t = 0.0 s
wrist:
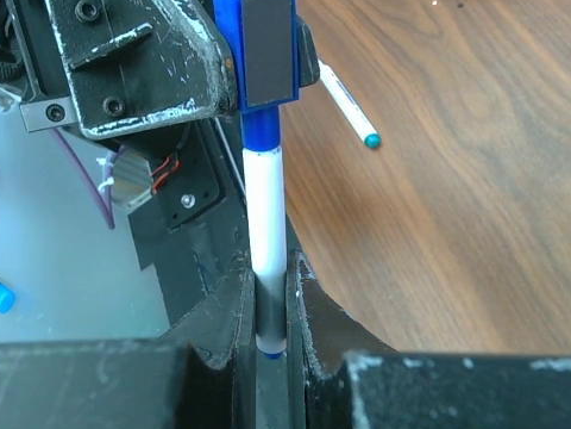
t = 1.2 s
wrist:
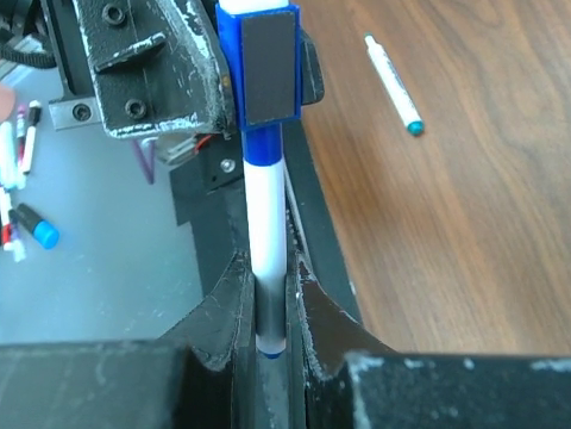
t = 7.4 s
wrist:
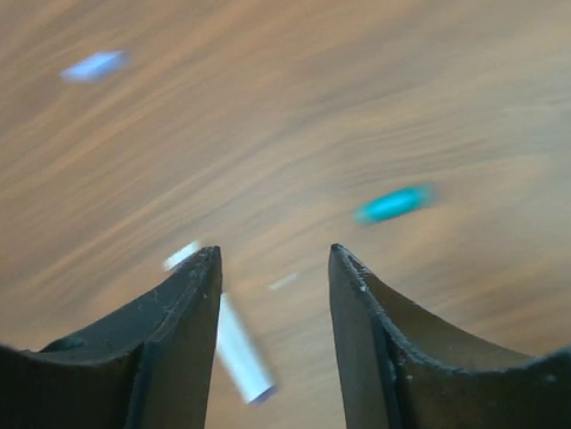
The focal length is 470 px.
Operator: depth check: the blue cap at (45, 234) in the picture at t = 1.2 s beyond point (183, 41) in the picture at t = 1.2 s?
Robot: yes
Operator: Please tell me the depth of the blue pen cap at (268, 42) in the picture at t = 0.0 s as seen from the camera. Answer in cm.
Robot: 8.8 cm.
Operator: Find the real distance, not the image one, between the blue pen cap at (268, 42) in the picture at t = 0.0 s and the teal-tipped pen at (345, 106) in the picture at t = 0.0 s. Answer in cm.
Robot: Somewhere around 31.6 cm.
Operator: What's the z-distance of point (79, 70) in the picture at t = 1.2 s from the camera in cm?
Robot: Estimated at 15.8 cm.
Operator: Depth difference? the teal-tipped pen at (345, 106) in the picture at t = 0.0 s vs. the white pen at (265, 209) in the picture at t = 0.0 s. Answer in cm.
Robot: That's about 28.4 cm.
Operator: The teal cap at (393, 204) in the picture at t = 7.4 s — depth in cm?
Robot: Somewhere near 24.9 cm.
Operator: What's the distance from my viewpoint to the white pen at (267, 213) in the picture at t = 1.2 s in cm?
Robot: That's 11.2 cm.
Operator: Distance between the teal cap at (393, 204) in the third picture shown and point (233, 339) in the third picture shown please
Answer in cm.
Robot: Looks like 13.7 cm.
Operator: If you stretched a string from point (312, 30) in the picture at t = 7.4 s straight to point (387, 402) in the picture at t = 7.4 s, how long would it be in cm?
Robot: They're about 24.6 cm apart.
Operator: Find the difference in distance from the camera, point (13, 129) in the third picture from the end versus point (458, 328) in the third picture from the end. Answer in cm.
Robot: About 33.5 cm.
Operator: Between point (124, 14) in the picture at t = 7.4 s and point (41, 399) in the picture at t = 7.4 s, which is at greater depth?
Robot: I'd go with point (124, 14) in the picture at t = 7.4 s.
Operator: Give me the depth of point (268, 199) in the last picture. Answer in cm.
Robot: Roughly 29.3 cm from the viewpoint.
